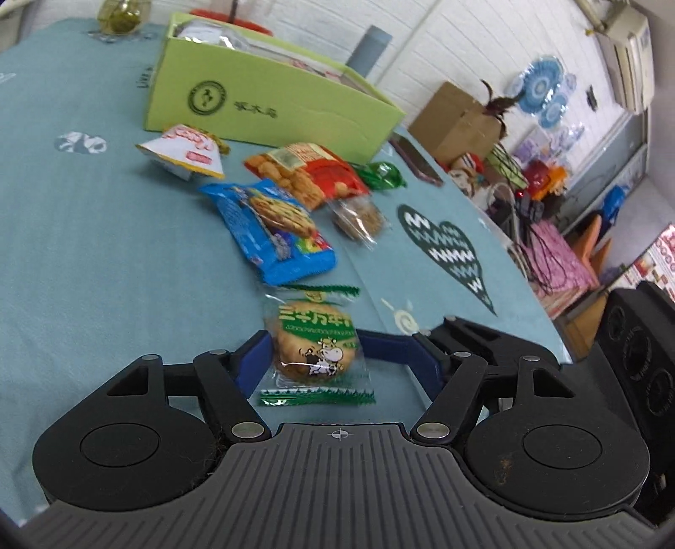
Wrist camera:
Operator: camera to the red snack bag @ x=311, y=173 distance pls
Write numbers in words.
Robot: twenty-six centimetres
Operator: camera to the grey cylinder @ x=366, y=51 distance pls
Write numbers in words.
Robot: fifty-seven centimetres
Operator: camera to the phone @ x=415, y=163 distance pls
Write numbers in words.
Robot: fifty-one centimetres
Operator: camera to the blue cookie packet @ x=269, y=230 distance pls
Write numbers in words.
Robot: nineteen centimetres
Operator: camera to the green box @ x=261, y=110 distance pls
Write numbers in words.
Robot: twenty-seven centimetres
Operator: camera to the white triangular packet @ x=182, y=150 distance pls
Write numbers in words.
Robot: nineteen centimetres
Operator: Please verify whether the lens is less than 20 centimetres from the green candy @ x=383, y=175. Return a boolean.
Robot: false
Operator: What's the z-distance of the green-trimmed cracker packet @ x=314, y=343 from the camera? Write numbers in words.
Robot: fifteen centimetres
